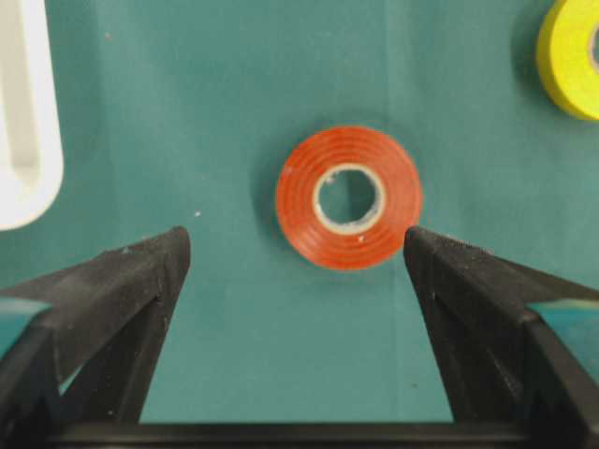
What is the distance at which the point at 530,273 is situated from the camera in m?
0.12

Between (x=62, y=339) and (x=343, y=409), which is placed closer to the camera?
(x=62, y=339)

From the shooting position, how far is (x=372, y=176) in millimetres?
301

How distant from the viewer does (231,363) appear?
334mm

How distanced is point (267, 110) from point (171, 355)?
14.5 cm

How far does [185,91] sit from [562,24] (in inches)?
7.53

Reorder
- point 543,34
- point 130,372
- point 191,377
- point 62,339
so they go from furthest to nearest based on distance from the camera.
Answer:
1. point 191,377
2. point 543,34
3. point 130,372
4. point 62,339

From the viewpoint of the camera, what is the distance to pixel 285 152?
31.5cm

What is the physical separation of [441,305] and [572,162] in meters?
0.22

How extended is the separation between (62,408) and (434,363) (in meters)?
0.27

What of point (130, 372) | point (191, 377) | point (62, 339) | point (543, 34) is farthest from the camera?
point (191, 377)

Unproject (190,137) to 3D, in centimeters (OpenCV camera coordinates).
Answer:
(-5.2, -4.4, 31.3)

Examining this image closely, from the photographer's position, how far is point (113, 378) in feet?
0.42

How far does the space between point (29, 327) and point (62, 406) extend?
1.4 cm

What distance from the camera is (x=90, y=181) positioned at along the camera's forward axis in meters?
0.32

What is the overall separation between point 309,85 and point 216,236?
0.308 feet

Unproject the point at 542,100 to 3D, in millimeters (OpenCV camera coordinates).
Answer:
(133, -63, 313)

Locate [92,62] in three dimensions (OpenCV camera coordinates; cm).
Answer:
(-10.2, -8.1, 30.6)

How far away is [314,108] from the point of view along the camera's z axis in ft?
1.02

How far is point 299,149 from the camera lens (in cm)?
29.9

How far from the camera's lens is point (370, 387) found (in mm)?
337

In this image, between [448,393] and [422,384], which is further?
[422,384]
